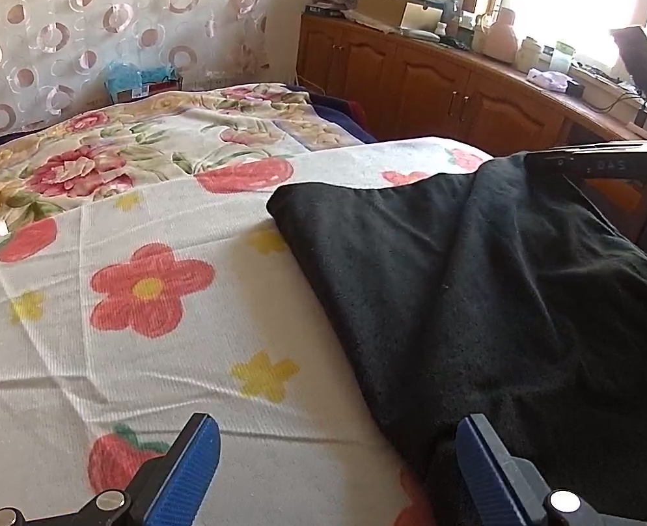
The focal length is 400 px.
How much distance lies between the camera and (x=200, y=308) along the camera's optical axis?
0.181 meters

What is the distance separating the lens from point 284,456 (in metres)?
0.131

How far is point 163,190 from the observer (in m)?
0.257

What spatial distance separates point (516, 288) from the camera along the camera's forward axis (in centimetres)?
18.8

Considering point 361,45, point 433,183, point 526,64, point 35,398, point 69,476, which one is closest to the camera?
point 69,476

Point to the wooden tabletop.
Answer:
(478, 55)

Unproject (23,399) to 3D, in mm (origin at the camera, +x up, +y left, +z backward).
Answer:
(-51, 128, -127)

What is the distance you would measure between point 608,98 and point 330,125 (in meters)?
1.010

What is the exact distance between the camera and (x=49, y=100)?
1.397 meters

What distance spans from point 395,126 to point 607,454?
160.3 centimetres

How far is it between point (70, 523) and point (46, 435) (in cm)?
8.0

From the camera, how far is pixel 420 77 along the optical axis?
4.599 ft

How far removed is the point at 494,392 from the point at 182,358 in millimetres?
130

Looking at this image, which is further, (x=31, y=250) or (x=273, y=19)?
(x=273, y=19)

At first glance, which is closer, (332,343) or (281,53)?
(332,343)

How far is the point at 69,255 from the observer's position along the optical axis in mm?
200

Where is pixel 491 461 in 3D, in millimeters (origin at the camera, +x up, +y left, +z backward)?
(-46, -40, -81)

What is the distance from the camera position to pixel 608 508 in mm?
107
